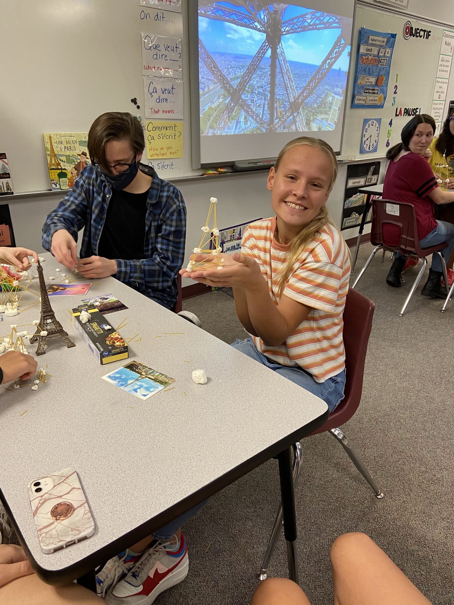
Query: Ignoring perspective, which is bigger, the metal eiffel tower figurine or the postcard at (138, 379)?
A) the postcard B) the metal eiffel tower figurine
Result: B
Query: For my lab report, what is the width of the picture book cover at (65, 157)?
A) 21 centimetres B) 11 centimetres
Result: A
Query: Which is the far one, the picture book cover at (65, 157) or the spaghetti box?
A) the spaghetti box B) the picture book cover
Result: B
